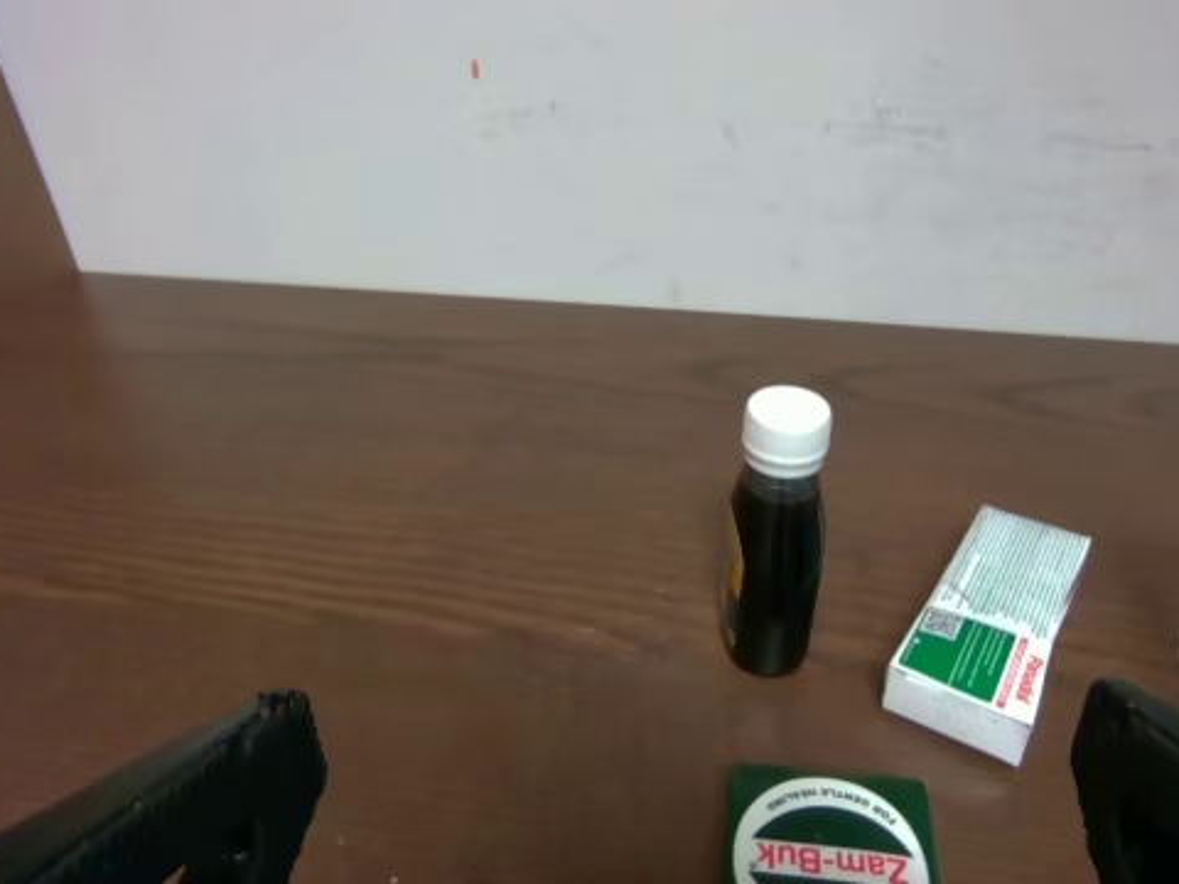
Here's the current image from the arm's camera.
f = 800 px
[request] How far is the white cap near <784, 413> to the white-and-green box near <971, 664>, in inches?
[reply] 4.5
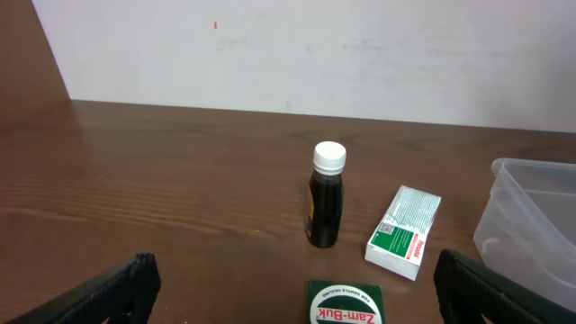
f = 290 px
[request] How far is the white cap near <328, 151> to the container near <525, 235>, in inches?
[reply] 7.5
